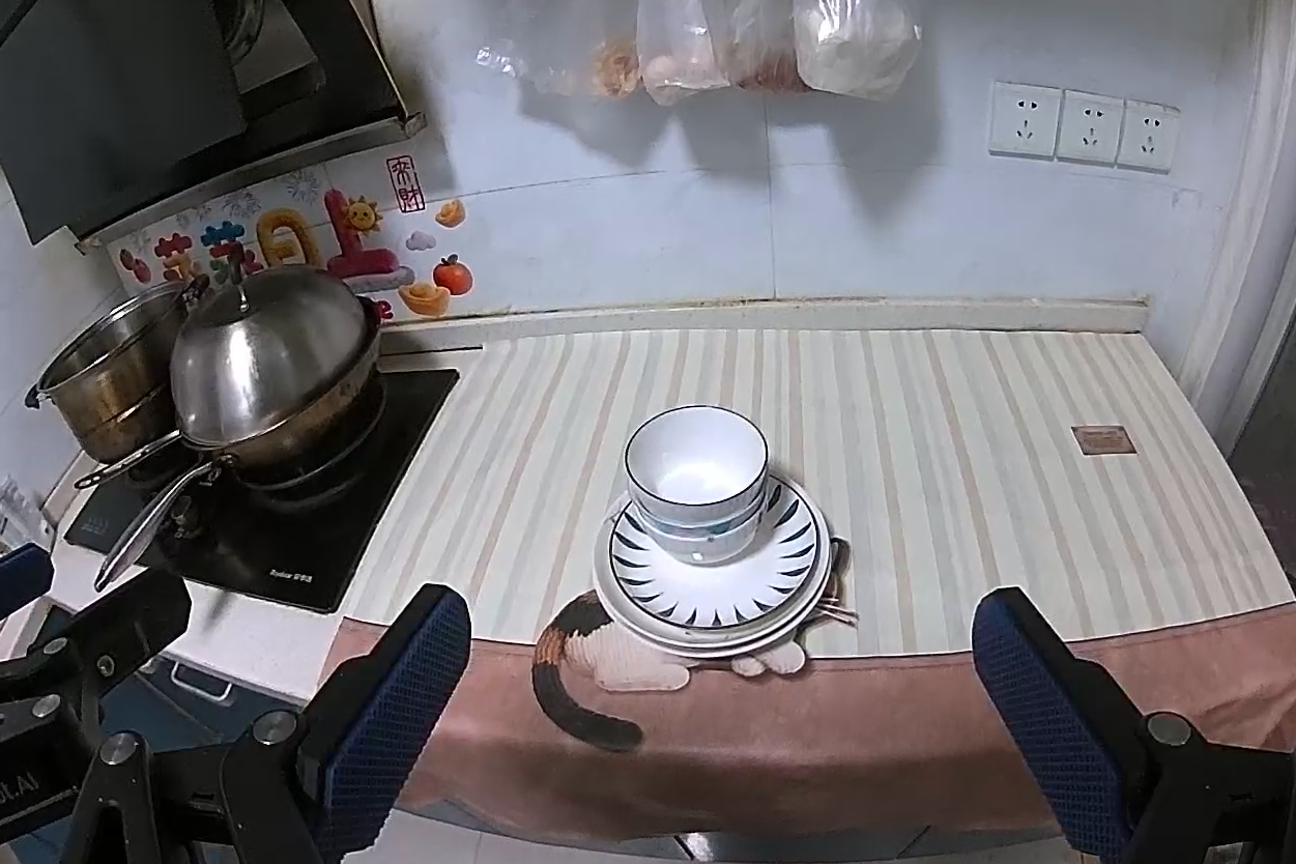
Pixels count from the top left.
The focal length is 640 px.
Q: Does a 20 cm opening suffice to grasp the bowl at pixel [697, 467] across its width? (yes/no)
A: yes
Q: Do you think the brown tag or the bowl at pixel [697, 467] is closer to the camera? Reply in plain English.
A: Of the brown tag and the bowl at pixel [697, 467], the lower depth value goes to the bowl.
